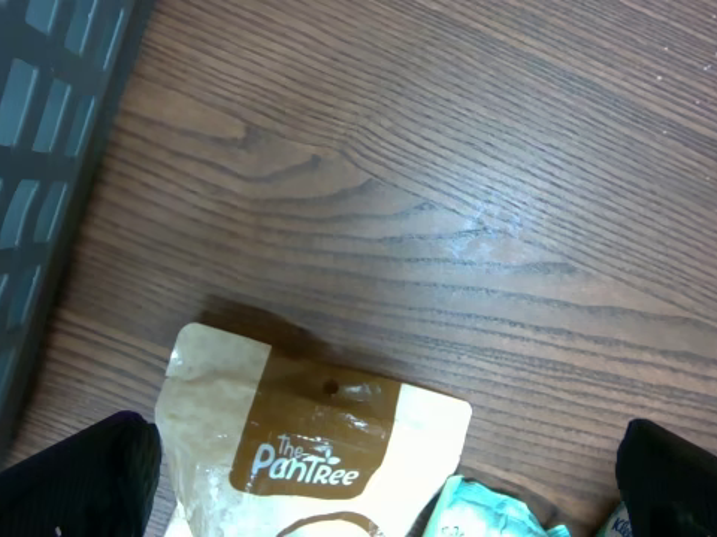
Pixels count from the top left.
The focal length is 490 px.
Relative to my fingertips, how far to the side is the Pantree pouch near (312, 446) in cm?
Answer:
3.2 to the left
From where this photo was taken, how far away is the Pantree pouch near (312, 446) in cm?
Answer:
22.8
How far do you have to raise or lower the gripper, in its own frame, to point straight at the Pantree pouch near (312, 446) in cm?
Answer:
10.3 down
